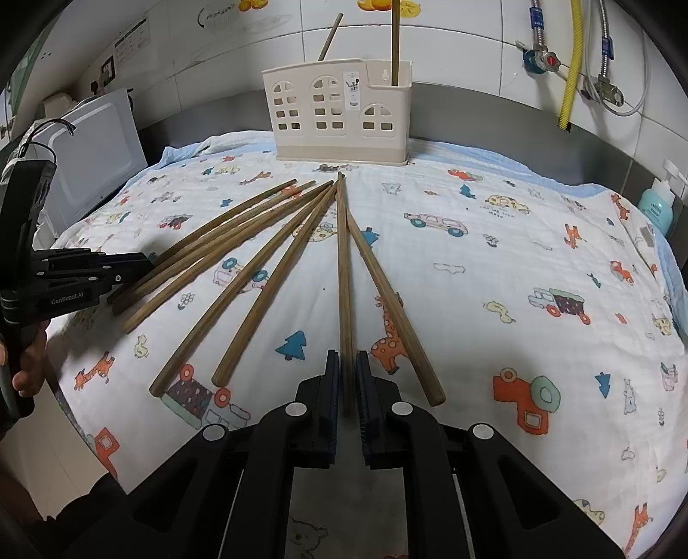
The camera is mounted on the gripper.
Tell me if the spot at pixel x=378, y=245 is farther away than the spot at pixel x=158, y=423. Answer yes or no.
yes

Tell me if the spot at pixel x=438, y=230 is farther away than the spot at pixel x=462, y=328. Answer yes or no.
yes

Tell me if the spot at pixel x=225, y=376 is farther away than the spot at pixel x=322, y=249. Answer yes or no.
no

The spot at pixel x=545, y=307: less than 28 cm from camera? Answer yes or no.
yes

